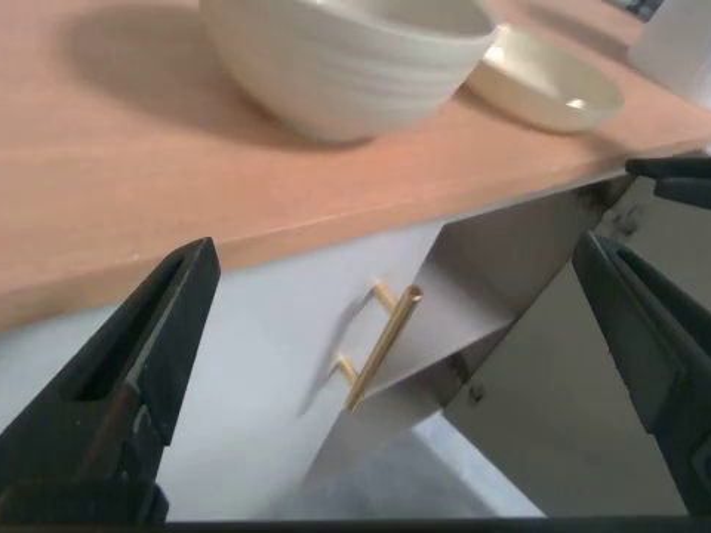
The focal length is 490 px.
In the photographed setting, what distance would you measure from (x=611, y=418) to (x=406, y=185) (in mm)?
639

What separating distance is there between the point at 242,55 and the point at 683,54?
1.864 feet

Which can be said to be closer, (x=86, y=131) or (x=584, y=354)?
(x=86, y=131)

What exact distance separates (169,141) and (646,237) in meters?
0.58

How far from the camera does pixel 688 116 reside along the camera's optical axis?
1.666 ft

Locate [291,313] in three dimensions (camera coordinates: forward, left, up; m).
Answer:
(0.267, 0.035, -0.026)

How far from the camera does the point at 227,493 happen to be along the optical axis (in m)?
0.45

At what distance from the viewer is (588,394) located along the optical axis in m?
0.70

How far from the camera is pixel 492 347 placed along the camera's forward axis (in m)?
0.79

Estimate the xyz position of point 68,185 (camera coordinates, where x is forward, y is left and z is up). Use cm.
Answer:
(14.7, 8.7, 2.5)

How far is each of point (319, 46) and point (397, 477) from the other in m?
0.92

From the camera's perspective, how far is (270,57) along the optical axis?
0.628 feet

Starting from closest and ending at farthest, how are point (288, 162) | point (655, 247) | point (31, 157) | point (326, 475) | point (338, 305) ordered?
point (31, 157), point (288, 162), point (338, 305), point (655, 247), point (326, 475)

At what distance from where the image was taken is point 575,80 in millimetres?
417

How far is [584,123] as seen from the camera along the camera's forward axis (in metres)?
0.34

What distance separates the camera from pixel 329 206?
0.603ft

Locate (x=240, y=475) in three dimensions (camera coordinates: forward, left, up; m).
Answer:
(0.435, 0.104, -0.190)

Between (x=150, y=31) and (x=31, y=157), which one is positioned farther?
(x=150, y=31)

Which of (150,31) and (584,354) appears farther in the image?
(584,354)

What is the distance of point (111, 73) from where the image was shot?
204 mm

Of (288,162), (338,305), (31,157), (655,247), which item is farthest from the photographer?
(655,247)

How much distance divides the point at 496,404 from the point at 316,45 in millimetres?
761

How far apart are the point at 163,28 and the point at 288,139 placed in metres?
0.11
